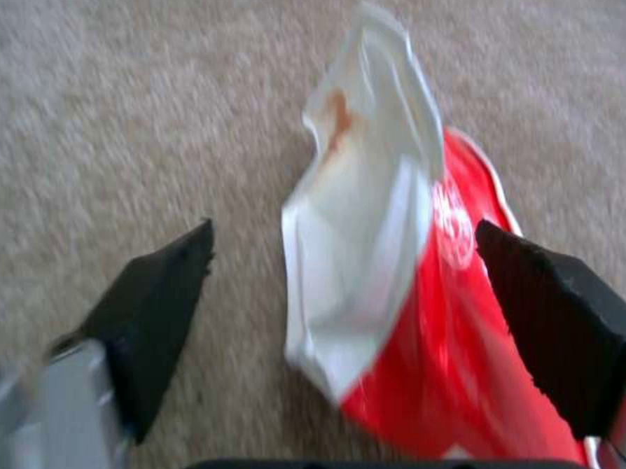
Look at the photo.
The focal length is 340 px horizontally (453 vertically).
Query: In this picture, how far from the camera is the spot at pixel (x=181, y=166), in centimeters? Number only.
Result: 14.7
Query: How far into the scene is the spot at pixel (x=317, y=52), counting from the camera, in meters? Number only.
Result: 0.216
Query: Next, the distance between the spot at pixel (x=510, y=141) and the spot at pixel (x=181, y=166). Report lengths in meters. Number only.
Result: 0.195
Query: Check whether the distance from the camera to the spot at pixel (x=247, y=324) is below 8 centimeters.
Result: No
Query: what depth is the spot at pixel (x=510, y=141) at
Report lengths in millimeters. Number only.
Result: 212
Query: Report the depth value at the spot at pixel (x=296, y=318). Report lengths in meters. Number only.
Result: 0.122
